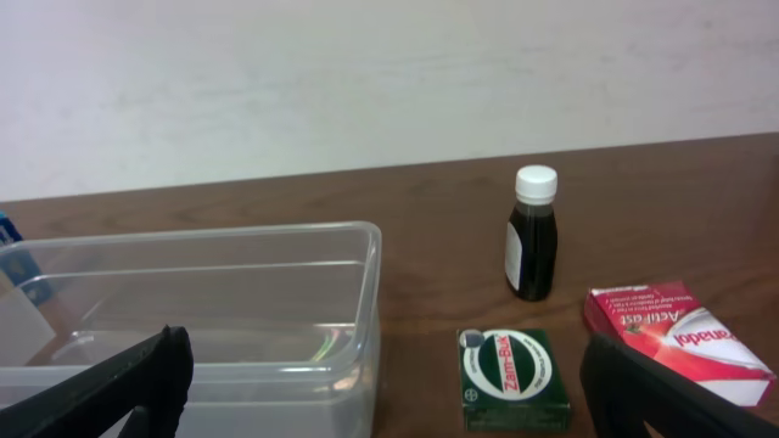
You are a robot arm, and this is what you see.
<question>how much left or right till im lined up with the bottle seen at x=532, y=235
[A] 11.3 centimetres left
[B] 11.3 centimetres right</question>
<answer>B</answer>
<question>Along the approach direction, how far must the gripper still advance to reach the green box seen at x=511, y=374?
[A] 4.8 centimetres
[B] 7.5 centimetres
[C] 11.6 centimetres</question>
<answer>C</answer>
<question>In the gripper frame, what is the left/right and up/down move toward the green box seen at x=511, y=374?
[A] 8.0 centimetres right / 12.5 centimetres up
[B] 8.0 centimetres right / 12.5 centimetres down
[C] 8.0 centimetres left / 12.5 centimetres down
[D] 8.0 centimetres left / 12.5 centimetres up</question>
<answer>B</answer>
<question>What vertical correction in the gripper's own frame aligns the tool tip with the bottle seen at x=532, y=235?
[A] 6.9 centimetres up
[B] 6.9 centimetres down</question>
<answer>B</answer>
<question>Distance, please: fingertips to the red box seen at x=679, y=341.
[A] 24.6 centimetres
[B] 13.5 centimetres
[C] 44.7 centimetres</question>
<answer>A</answer>
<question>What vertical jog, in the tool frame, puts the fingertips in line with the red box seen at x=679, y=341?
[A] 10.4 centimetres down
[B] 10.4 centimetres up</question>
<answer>A</answer>
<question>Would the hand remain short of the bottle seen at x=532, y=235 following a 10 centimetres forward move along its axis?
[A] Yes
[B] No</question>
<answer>A</answer>
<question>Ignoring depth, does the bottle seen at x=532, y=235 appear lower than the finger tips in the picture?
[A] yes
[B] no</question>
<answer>B</answer>
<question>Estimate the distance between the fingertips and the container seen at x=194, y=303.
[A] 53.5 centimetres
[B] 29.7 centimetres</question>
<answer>B</answer>
